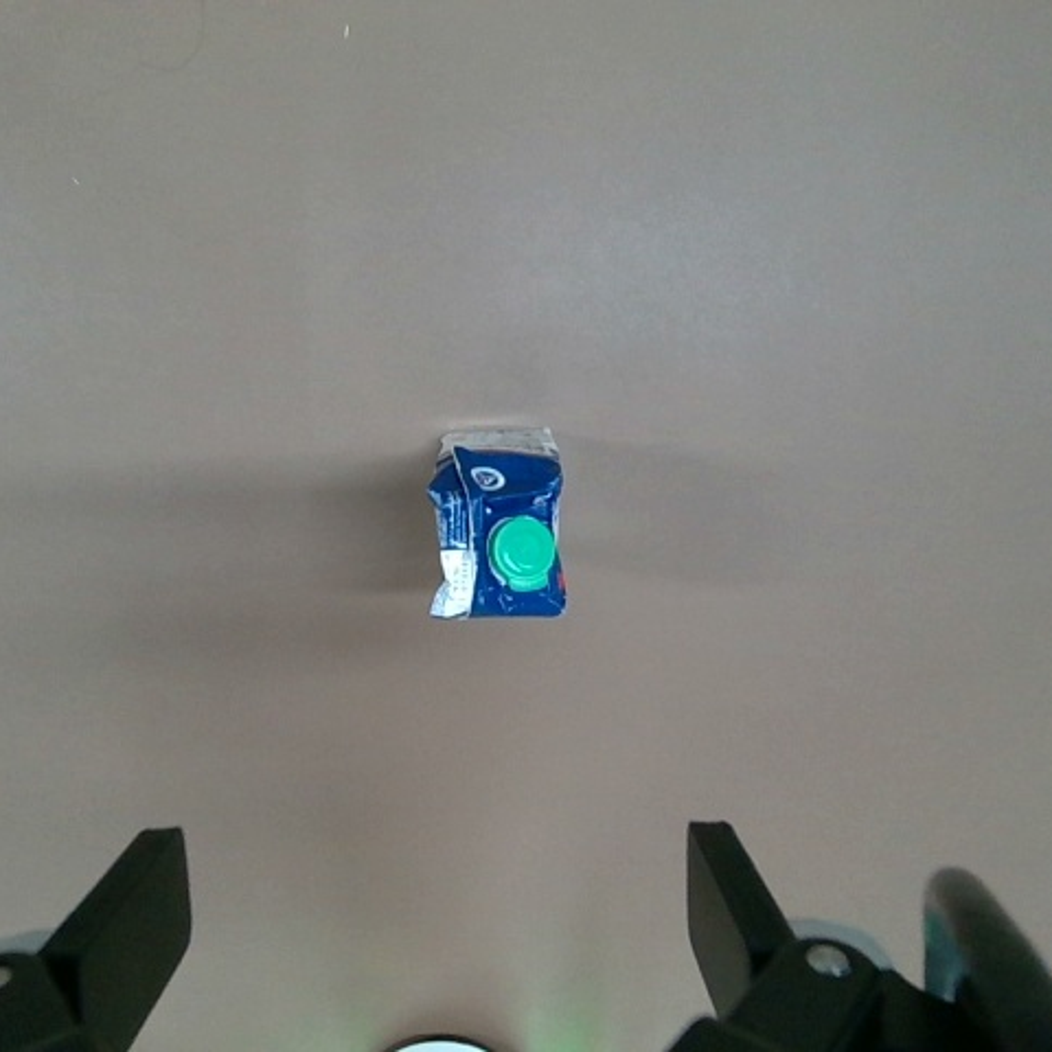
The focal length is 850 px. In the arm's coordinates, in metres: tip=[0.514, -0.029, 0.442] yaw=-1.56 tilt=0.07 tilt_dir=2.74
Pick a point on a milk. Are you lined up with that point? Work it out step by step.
Milk: at (505, 551)
Going straight down, the gripper lands at: (481, 561)
Error right in the image ≈ 0.011 m
Error up in the image ≈ 0.005 m
Image right, in the arm's axes = (cos(yaw), sin(yaw)) = (cos(-1.56), sin(-1.56)) = (0.011, -1.000)
Image up, in the arm's axes = (-sin(yaw), cos(yaw)) = (1.000, 0.011)
Move = error right * image right + error up * image up = 0.011 * (0.011, -1.000) + 0.005 * (1.000, 0.011) = (0.005, -0.011) m
New position = tip + move = (0.514, -0.029) + (0.005, -0.011) = (0.519, -0.040) m
Length of the move = sqrt(0.005^2 + (-0.011)^2) = 0.012 m
Lined up (within 0.02 m)? 0.012 < 0.02, so yes
